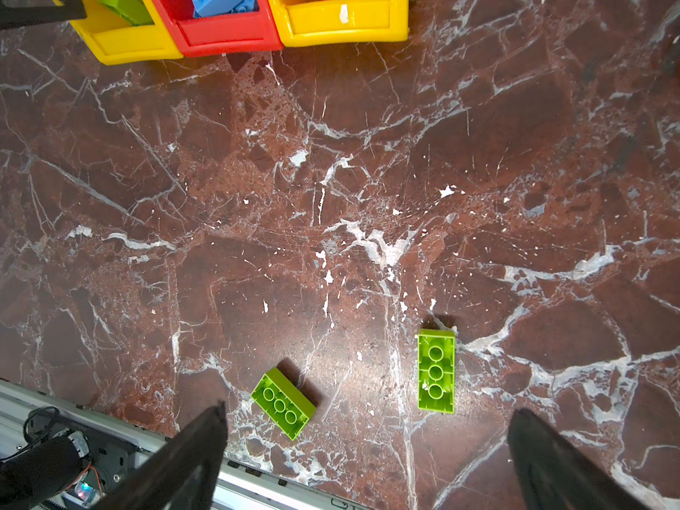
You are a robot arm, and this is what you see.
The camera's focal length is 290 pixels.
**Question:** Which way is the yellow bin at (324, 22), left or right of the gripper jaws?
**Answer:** Left.

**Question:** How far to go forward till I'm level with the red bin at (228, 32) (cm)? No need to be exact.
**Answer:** About 28 cm.

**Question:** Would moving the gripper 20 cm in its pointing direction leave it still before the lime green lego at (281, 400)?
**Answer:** No.

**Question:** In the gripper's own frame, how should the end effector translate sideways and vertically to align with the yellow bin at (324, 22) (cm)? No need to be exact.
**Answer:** Left: 3 cm, up: 15 cm.

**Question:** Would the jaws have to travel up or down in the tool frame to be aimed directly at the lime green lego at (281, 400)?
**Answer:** Down.

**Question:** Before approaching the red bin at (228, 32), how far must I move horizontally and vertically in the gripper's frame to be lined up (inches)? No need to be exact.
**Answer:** Left: 5 in, up: 6 in.

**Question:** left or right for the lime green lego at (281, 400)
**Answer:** Left.

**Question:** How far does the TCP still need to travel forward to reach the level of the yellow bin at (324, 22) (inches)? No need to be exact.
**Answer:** About 10 in.

